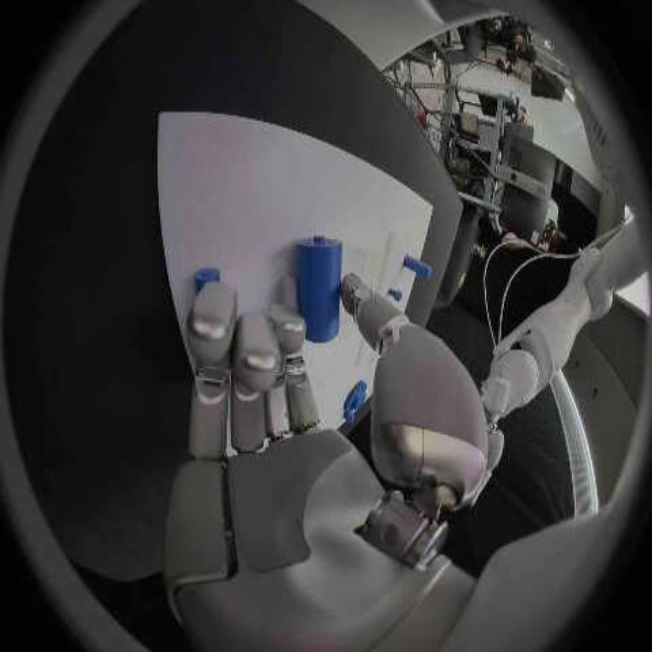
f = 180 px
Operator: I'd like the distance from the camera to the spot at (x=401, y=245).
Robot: I'd estimate 22.7 centimeters.
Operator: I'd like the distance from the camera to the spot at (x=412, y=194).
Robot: I'd estimate 20.2 centimeters.
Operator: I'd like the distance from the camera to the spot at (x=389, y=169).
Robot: I'd estimate 15.7 centimeters.
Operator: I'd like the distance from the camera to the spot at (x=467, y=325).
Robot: I'd estimate 220.2 centimeters.
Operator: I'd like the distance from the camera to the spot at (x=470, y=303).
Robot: I'd estimate 238.1 centimeters.
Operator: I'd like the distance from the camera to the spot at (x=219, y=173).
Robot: I'd estimate 7.3 centimeters.
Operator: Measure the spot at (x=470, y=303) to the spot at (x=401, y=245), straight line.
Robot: Approximately 318.0 centimeters.
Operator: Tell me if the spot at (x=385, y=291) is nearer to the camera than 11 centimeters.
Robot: no
